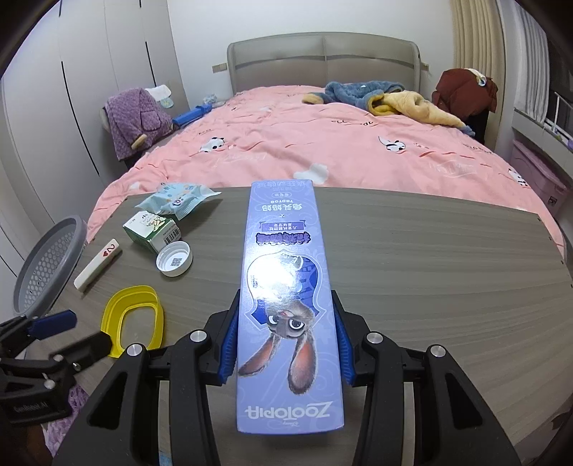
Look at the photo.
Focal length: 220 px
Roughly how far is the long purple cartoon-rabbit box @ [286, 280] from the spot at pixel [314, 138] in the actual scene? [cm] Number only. 54.6
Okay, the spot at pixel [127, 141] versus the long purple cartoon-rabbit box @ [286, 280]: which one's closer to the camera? long purple cartoon-rabbit box @ [286, 280]
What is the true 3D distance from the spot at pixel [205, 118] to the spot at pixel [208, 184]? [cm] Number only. 88.8
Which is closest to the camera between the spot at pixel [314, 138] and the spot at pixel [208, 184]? spot at pixel [208, 184]
